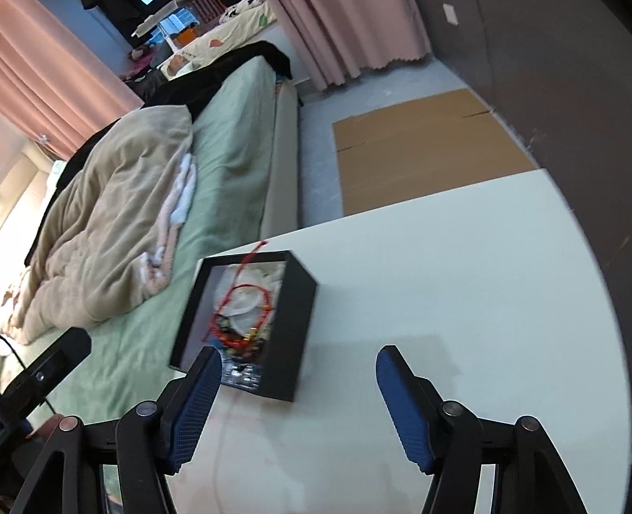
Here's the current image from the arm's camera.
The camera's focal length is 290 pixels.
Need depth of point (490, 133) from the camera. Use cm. Approximately 83.4 centimeters
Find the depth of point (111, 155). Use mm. Approximately 531 millimeters
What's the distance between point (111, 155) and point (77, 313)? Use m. Approximately 0.385 meters
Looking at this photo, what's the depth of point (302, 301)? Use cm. Approximately 24.3 centimeters
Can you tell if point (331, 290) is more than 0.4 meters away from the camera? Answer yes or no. No
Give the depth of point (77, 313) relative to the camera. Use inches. Approximately 14.9 inches
